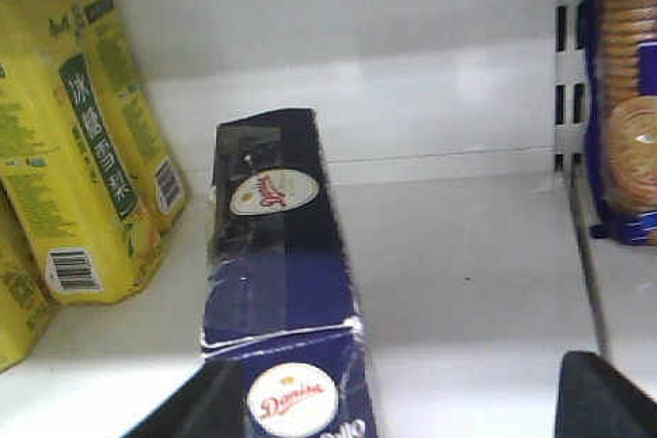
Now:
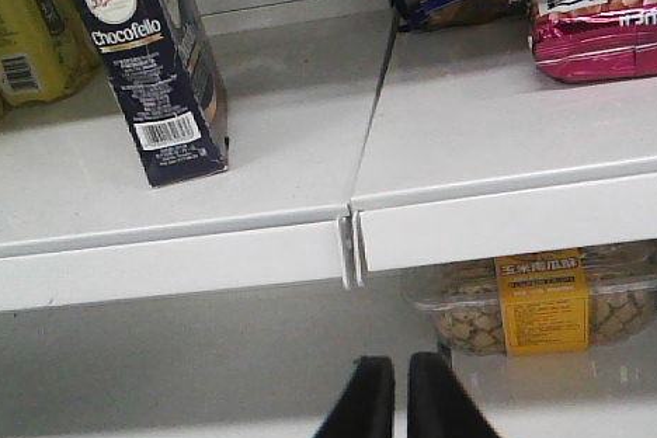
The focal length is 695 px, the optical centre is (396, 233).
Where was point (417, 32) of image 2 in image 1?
[619, 242]
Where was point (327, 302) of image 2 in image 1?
out of view
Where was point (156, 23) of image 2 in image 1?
[359, 424]
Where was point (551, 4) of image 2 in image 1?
out of view
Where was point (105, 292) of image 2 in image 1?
out of view
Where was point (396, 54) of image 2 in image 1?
[608, 292]
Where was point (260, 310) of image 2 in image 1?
out of view
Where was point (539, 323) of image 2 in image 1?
out of view
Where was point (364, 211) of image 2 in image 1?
out of view
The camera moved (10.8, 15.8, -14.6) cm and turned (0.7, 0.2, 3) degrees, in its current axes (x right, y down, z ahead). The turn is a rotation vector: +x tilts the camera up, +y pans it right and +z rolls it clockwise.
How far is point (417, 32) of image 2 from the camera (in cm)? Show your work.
Match in image 1: (619, 242)
Lens distortion: small
With the camera's turn undone = (619, 242) rotated by (-0.7, -0.2, -3) degrees = (617, 239)
Shift in y = 239 − 32 = 207 px
Pixels from centre = 239 − 233 = 6 px
Depth = (focal length × move down − pixels from centre × move ahead) ÷ shift = (695 × 15.8 − 6 × (-14.6)) ÷ 207 = (10981 − (-87.6)) ÷ 207 = 11068.6 ÷ 207 = 53.5 cm
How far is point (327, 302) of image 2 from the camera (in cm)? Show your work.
Match in image 1: out of view, so can't triangulate
Estimated depth ≈ 75.8 cm
